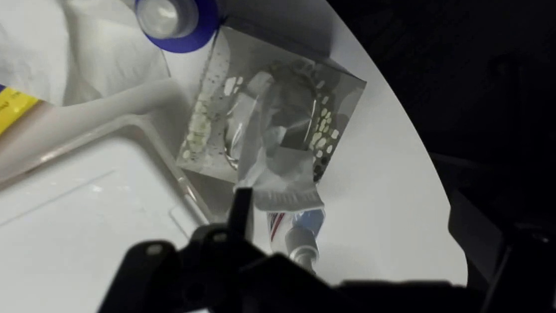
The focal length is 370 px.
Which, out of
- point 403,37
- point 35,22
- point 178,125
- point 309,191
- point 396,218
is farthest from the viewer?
point 403,37

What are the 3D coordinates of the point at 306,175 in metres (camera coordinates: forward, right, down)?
(0.253, 0.020, 0.013)

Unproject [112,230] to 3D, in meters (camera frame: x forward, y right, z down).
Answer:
(0.296, -0.134, 0.059)

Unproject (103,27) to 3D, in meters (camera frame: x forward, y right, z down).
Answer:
(0.333, -0.158, -0.116)

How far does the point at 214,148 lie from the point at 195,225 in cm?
7.3

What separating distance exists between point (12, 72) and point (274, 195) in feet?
0.842

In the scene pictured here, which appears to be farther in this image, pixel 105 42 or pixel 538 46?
pixel 538 46

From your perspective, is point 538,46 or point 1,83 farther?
point 538,46

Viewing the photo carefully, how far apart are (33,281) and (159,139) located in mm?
166

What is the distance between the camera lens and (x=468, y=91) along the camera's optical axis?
1.218m

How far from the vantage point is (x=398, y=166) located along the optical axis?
0.448 m

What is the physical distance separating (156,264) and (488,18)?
1319 millimetres

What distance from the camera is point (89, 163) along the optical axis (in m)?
0.269

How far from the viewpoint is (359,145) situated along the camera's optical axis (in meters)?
0.430

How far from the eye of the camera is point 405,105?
1.229 metres

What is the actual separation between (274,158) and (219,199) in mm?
201

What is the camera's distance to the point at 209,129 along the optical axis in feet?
0.860

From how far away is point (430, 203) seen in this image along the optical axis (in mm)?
479

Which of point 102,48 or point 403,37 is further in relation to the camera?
point 403,37

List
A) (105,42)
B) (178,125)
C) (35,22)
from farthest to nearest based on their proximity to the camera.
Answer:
(178,125), (105,42), (35,22)

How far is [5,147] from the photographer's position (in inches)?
14.84

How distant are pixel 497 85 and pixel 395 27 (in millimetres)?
419

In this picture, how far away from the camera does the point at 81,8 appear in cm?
31.2
